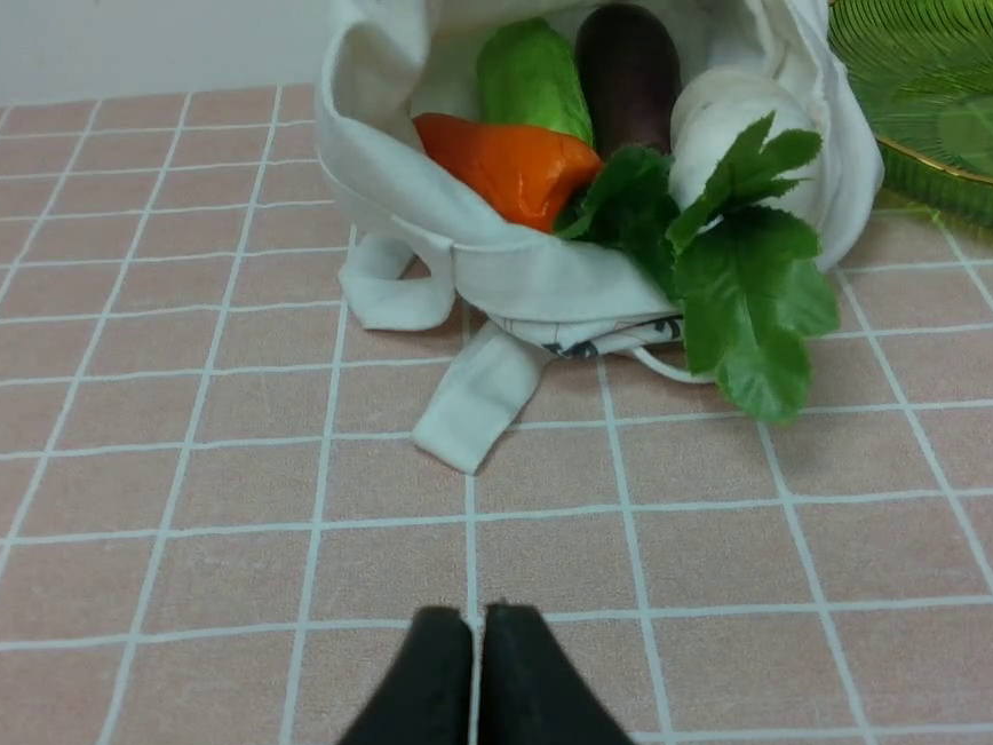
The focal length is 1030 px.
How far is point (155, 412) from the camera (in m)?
0.360
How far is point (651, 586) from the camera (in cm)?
29.0
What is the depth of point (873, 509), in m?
0.305
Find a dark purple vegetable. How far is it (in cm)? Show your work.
Pixel: (625, 44)
Opposite edges: (581, 83), (680, 76)
Size in pixels = √((680 − 581)² + (83 − 76)²) = 99 px
Physical size ≈ 4.1 cm
Depth = focal length × physical size ÷ size in pixels = 1030 × 4.1 ÷ 99 = 42.7 cm
